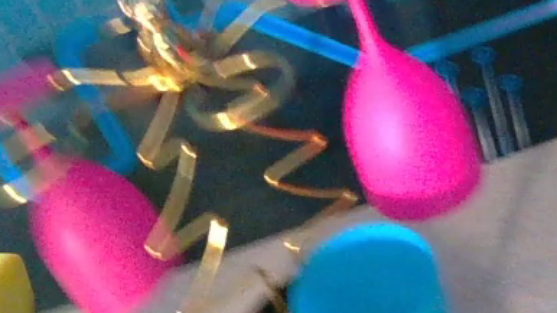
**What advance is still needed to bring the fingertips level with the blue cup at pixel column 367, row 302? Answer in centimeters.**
Looks like 16.2 cm.

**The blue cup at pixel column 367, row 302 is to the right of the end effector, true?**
Yes

